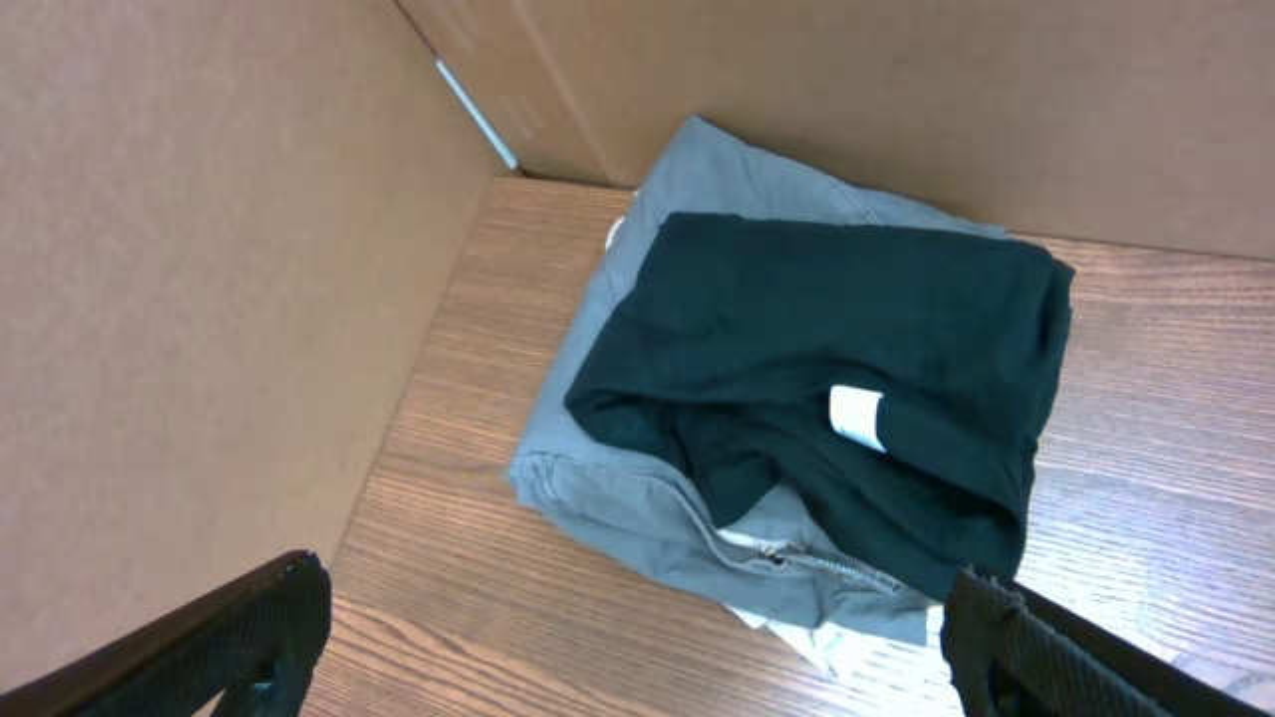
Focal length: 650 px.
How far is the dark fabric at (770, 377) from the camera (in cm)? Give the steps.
Real size ≈ 23.4 cm
Edges: (596, 341), (1039, 433)
Size in pixels = √((1039 - 596)² + (433 - 341)²) = 452 px
Distance = focal length · real size / size in pixels = 650 · 23.4 / 452 = 33.7 cm
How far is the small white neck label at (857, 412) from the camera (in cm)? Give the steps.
Real size ≈ 2.6 cm
Edges: (857, 389), (857, 441)
Size in pixels = 441 - 389 = 52 px
Distance = focal length · real size / size in pixels = 650 · 2.6 / 52 = 32.5 cm
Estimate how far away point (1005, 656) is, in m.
0.08
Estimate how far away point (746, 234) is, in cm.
37.6
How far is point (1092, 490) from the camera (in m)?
0.39
